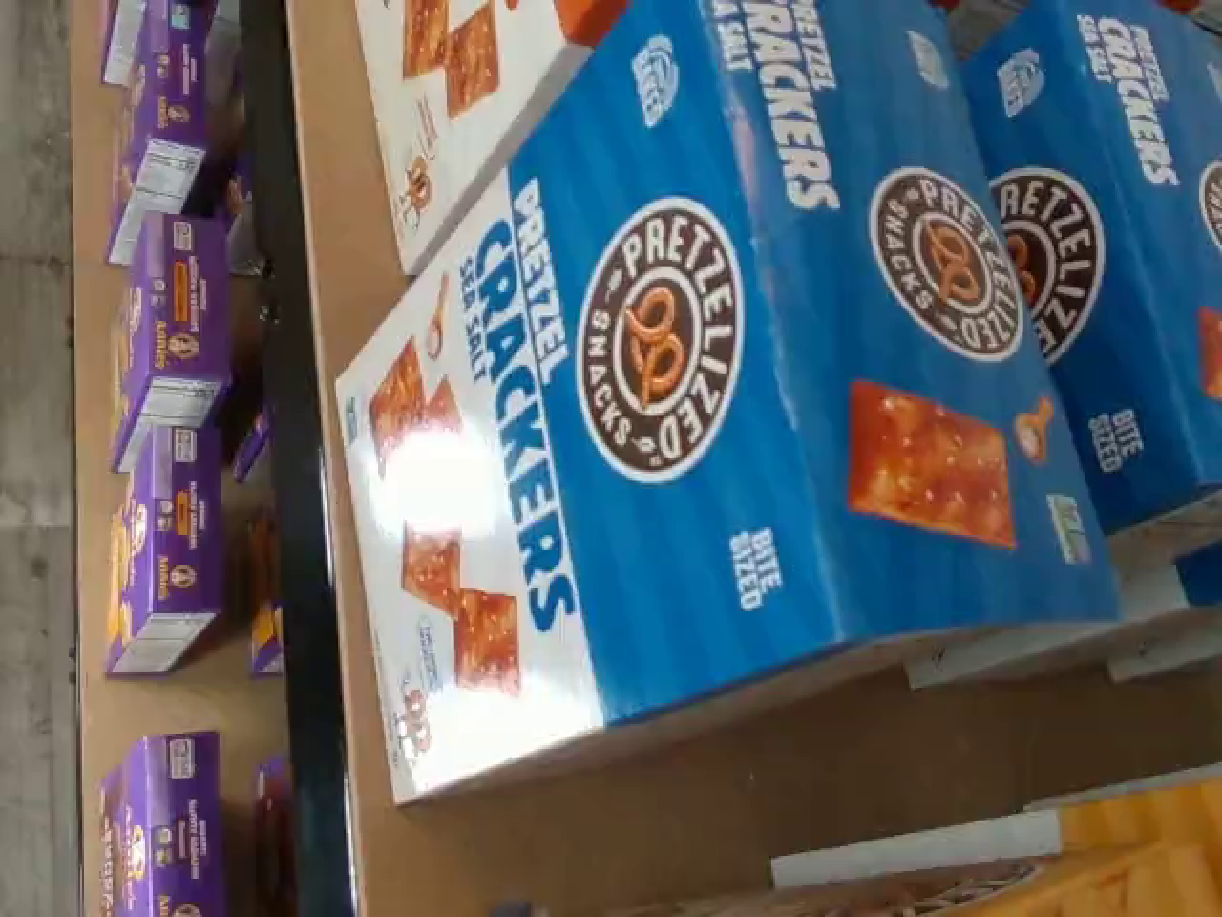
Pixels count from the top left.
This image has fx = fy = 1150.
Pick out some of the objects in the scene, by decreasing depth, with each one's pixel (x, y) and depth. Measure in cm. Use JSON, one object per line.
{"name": "purple snack box", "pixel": [251, 455], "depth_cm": 99.6}
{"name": "purple snack box", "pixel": [161, 140], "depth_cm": 90.7}
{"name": "purple snack box", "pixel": [172, 319], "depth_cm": 85.3}
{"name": "purple snack box", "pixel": [168, 526], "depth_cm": 79.8}
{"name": "purple snack box", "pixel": [168, 809], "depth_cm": 73.3}
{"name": "blue pretzel cracker box", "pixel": [1098, 123], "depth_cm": 28.9}
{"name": "orange box", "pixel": [1179, 810], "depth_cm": 27.7}
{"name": "blue pretzel cracker box", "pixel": [734, 373], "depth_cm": 21.1}

